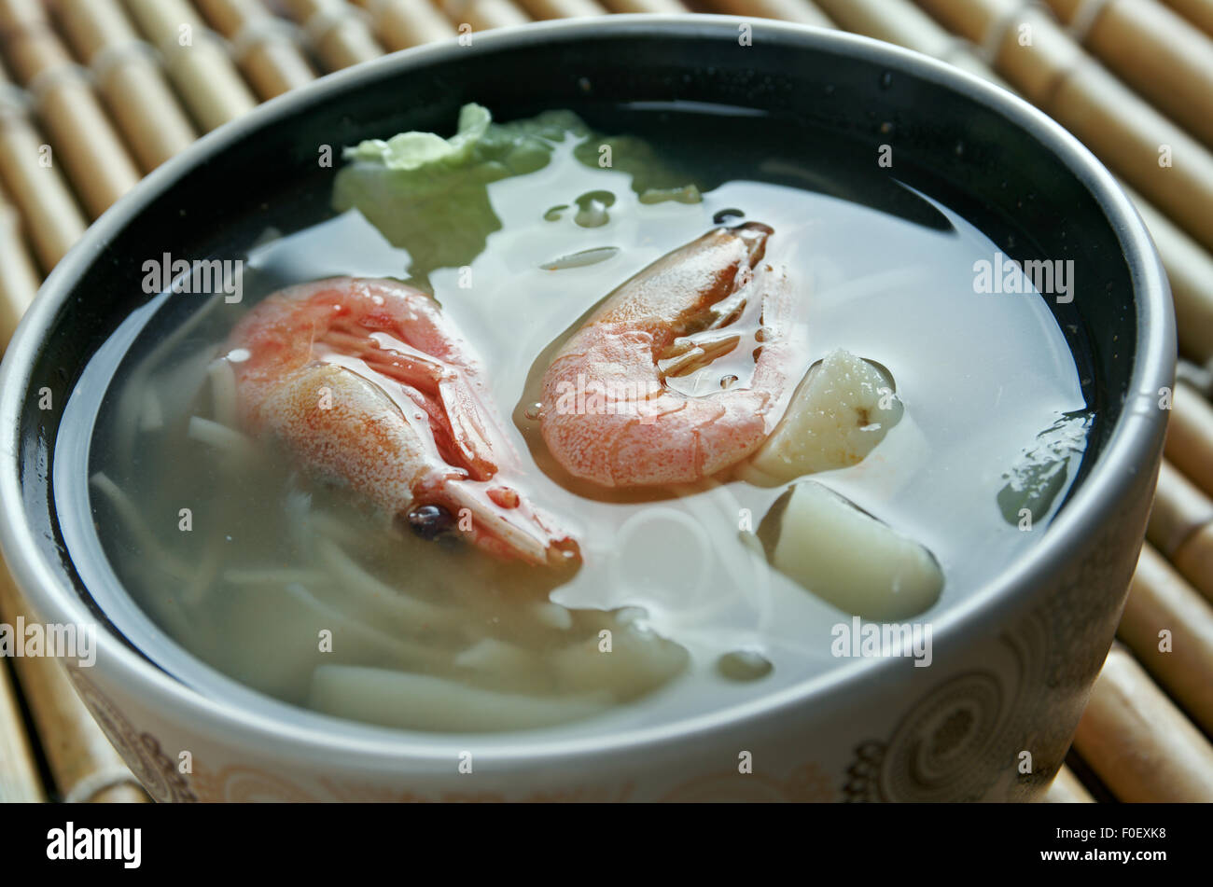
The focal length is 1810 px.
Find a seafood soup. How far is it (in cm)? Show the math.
Pixel: (570, 433)
Edges: (61, 484), (1072, 375)
Size in the image = sqrt((1072 - 61)**2 + (484 - 375)**2) = 1017 px
Physical size ~ 11.0 cm
Depth = focal length * physical size / size in the image = 1810 * 11.0 / 1017 = 19.6 cm
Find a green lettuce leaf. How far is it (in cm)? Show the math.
Pixel: (464, 170)
Edges: (332, 202), (653, 152)
Size in the image = sqrt((653 - 332)**2 + (202 - 152)**2) = 325 px
Physical size ~ 4.2 cm
Depth = focal length * physical size / size in the image = 1810 * 4.2 / 325 = 23.4 cm
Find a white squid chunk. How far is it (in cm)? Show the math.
Pixel: (848, 556)
Edges: (771, 513), (933, 602)
Size in the image = sqrt((933 - 771)**2 + (602 - 513)**2) = 185 px
Physical size ~ 1.8 cm
Depth = focal length * physical size / size in the image = 1810 * 1.8 / 185 = 17.6 cm
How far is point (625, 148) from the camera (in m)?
0.238
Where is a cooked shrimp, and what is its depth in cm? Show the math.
Pixel: (387, 411)
Edges: (258, 304), (569, 559)
Size in the image = sqrt((569 - 258)**2 + (559 - 304)**2) = 402 px
Physical size ~ 4.5 cm
Depth = focal length * physical size / size in the image = 1810 * 4.5 / 402 = 20.3 cm
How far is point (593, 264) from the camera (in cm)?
22.2
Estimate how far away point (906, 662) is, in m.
0.147
